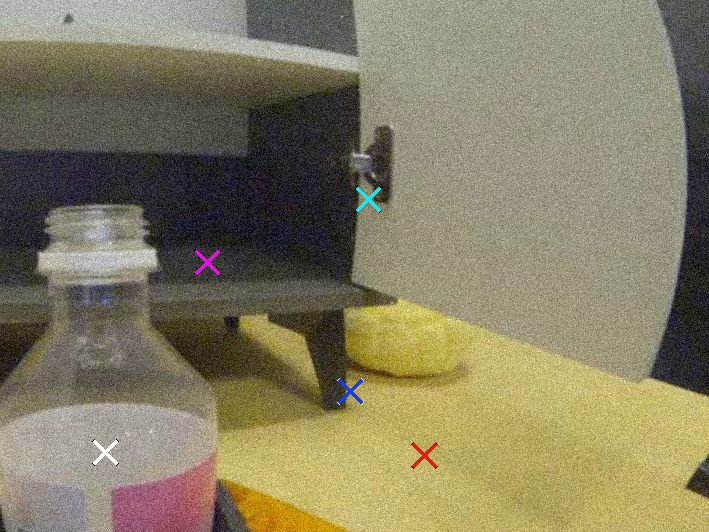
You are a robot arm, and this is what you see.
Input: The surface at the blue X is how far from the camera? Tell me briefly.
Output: 20.0 inches or so.
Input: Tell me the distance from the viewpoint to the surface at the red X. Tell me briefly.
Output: 16.3 inches from the camera.
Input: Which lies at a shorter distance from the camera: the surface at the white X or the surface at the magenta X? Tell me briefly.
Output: The surface at the white X is closer to the camera.
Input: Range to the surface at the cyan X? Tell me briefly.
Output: Maybe 16.1 inches.
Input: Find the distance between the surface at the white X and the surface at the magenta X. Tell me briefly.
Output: roughly 14.9 inches
